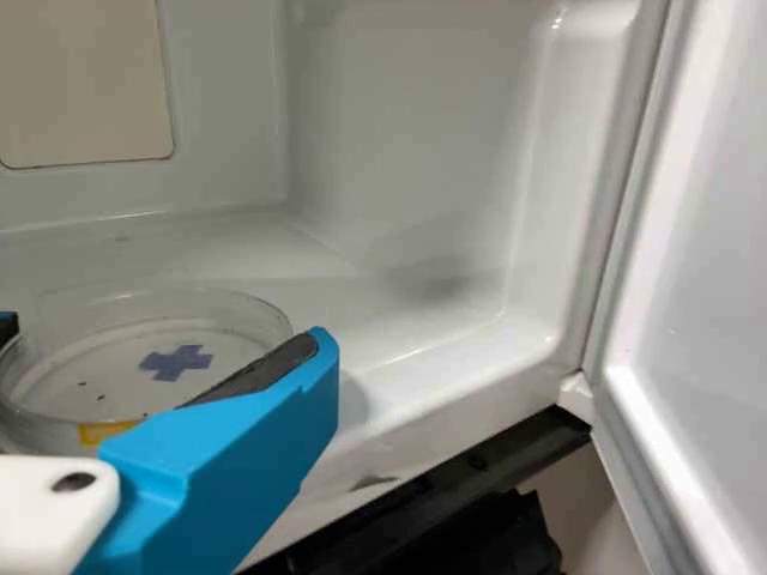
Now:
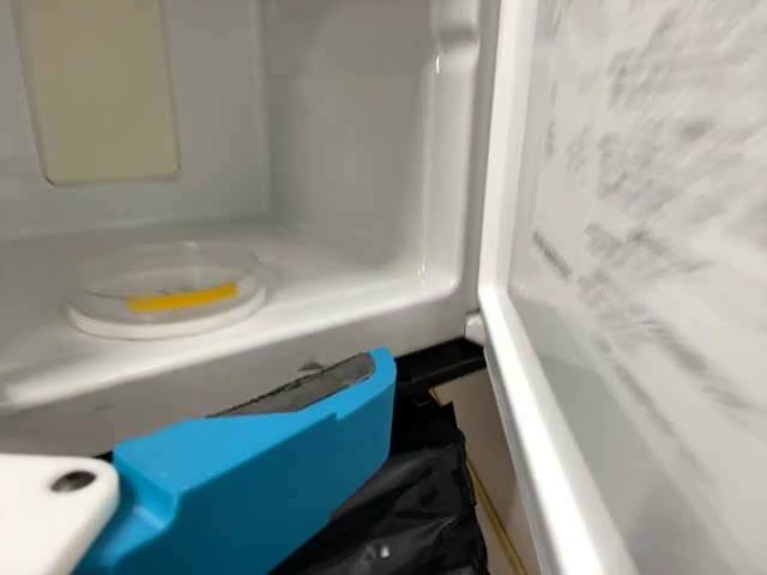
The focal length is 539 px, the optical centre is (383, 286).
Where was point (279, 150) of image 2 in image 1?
[300, 128]
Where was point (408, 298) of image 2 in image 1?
[493, 367]
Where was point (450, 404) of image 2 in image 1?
[533, 493]
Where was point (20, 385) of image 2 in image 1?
out of view
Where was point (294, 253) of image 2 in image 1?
[323, 272]
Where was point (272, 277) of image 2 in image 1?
[301, 319]
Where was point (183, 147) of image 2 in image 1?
[177, 122]
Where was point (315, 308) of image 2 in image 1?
[370, 386]
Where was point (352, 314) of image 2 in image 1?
[424, 401]
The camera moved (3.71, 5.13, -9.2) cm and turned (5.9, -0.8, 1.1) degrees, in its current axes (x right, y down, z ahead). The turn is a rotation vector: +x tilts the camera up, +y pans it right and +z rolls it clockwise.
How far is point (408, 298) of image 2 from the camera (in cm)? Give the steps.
Same point in image 1: (493, 367)
Lens distortion: small
Without the rotation = (493, 367) rotated by (-5.9, 0.8, -1.1) degrees = (505, 423)
Shift in y = 423 - 298 = 125 px
Pixels from centre = 423 - 286 = 137 px
Depth = (focal length · move down - pixels from centre · move ahead) / shift = (539 · 5.13 - 137 · (-9.2)) / 125 = (2765.07 - (-1260.4)) / 125 = 4025.47 / 125 = 32.2 cm
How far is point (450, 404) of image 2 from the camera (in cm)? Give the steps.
Same point in image 1: (533, 493)
Lens distortion: small
Without the rotation = (533, 493) rotated by (-5.9, 0.8, -1.1) degrees = (553, 557)
Shift in y = 557 - 404 = 153 px
Pixels from centre = 557 - 286 = 271 px
Depth = (focal length · move down - pixels from centre · move ahead) / shift = (539 · 5.13 - 271 · (-9.2)) / 153 = (2765.07 - (-2493.2)) / 153 = 5258.27 / 153 = 34.4 cm
